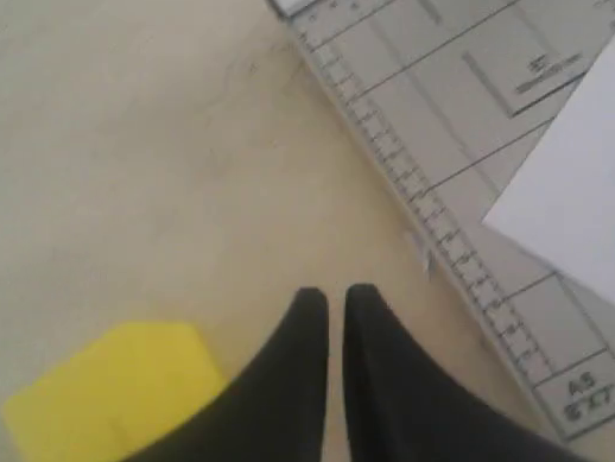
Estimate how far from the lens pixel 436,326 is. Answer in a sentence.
That's 0.25 metres.
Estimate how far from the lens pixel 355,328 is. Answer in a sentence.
That's 0.11 metres.
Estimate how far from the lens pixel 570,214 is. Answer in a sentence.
That's 0.21 metres.
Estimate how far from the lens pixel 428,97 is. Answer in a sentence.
That's 0.24 metres.
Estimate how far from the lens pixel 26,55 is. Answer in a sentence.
That's 0.34 metres.
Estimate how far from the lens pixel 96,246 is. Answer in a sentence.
That's 0.30 metres.
